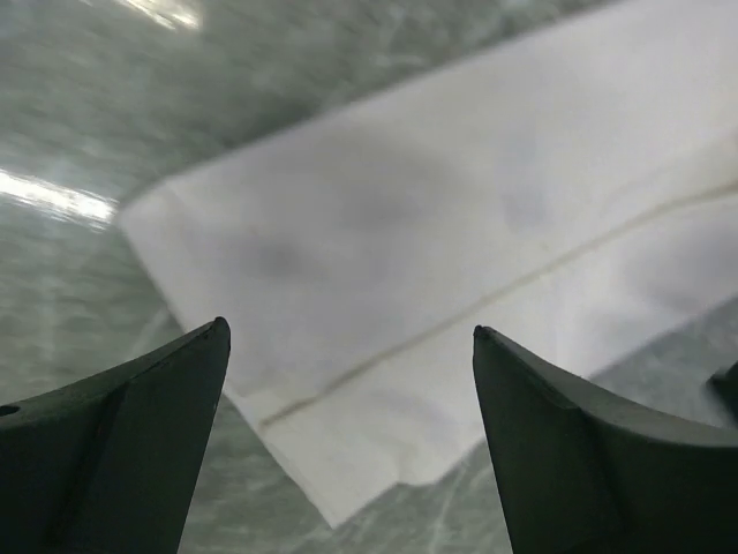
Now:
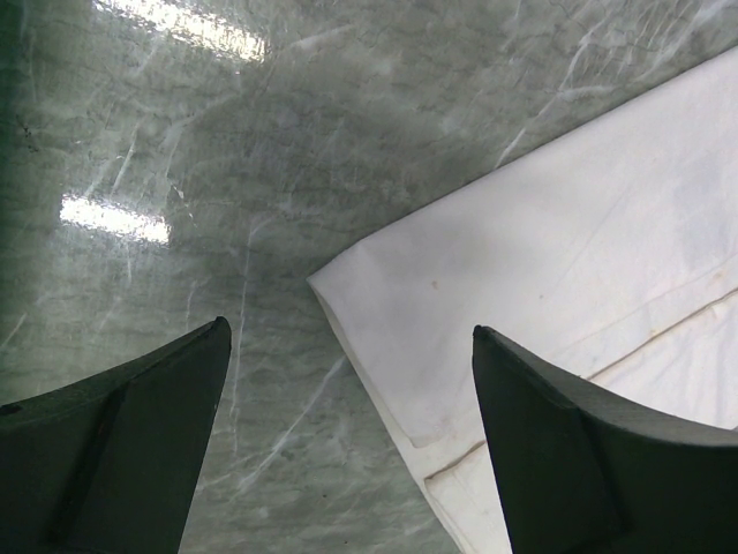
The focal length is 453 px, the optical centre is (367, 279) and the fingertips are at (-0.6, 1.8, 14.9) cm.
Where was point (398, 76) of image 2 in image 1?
[207, 28]
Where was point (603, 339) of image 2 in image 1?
[438, 301]
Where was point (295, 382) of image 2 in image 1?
[116, 331]
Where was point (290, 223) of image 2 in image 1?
[94, 167]
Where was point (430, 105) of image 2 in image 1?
[243, 61]
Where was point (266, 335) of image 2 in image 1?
[80, 281]
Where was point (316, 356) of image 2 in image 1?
[135, 306]
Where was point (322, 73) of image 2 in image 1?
[123, 20]
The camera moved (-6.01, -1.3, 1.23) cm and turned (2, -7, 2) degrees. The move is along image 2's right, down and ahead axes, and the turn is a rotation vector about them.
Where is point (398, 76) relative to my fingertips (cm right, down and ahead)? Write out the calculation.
In image 1: (207, 28)
Lens distortion: small
With the camera's turn undone = (207, 28) rotated by (-2, 7, -2) degrees = (261, 61)
Disparity in x = 261 - 398 = -137 px
Pixels from centre = 261 - 367 = -106 px
Depth = (focal length · move right - pixels from centre · move ahead) / disparity = (453 · (-6.01) - (-106) · 1.23) / (-137) = (-2722.53 - (-130.38)) / (-137) = -2592.15 / (-137) = 18.9 cm
Right of the camera = (x - centre x) · depth / focal length = (398 - 367) · 18.9 / 453 = 1.3 cm
Down from the camera = (y - centre y) · depth / focal length = (76 - 279) · 18.9 / 453 = -8.5 cm
From the fingertips = (right, down, depth) - fingertips = (1.3, -8.5, 18.9) - (-0.6, 1.8, 14.9) = (1.9, -10.3, 4.0) cm
Would the fingertips close on that exact spot? no
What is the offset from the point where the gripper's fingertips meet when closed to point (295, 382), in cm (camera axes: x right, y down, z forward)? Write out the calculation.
In image 1: (116, 331)
Lens distortion: small
With the camera's turn undone = (116, 331) rotated by (-2, 7, -2) degrees = (185, 351)
Disparity in x = 185 - 295 = -110 px
Pixels from centre = 185 - 367 = -182 px
Depth = (focal length · move right - pixels from centre · move ahead) / disparity = (453 · (-6.01) - (-182) · 1.23) / (-110) = (-2722.53 - (-223.86)) / (-110) = -2498.67 / (-110) = 22.7 cm
Right of the camera = (x - centre x) · depth / focal length = (295 - 367) · 22.7 / 453 = -3.6 cm
Down from the camera = (y - centre y) · depth / focal length = (382 - 279) · 22.7 / 453 = 5.2 cm
From the fingertips = (right, down, depth) - fingertips = (-3.6, 5.2, 22.7) - (-0.6, 1.8, 14.9) = (-3.0, 3.4, 7.8) cm
Would the fingertips close on that exact spot? no
